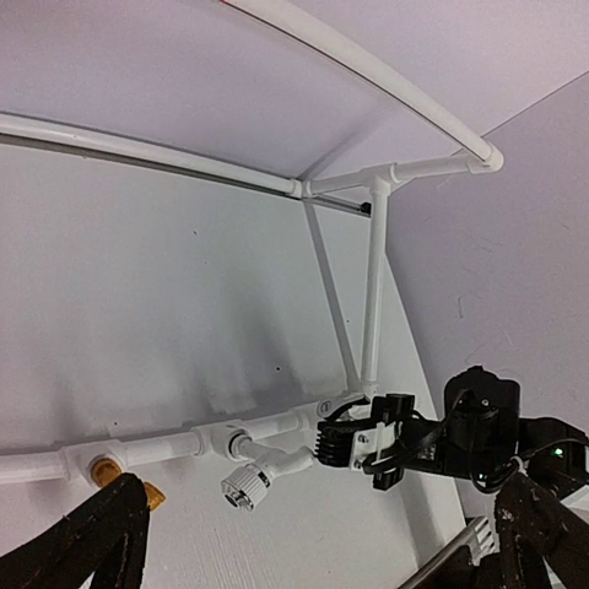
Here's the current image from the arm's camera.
- Required end-effector translation to the pipe seen at x=282, y=15?
- left: 0.031 m / up: 0.150 m / forward: 0.241 m
